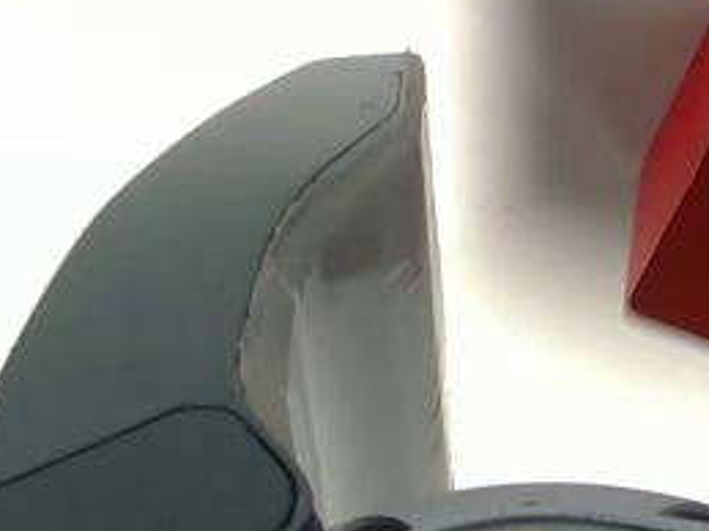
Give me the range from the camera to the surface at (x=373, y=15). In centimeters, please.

18.6 cm

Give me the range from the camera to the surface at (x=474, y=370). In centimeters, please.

23.2 cm

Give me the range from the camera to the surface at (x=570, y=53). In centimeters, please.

17.9 cm

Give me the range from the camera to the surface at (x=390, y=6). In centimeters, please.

18.4 cm

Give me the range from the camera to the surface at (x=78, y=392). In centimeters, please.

8.0 cm

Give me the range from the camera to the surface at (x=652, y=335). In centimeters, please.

21.2 cm

